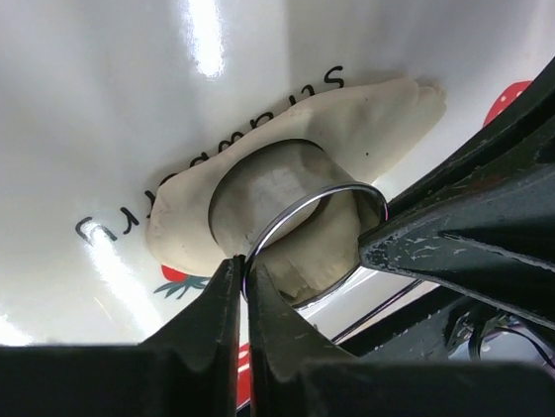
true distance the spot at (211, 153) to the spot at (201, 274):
57 mm.
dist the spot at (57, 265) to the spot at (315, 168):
94 mm.
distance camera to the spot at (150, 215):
144 mm.
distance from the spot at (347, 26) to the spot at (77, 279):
128 mm.
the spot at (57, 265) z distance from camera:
140 mm.
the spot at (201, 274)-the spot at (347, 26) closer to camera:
The spot at (347, 26).
